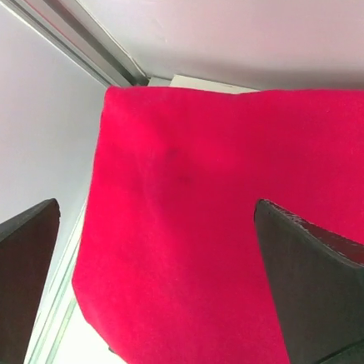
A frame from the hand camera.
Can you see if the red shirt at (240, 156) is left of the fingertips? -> No.
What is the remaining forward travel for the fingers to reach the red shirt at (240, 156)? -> Approximately 6.9 centimetres.
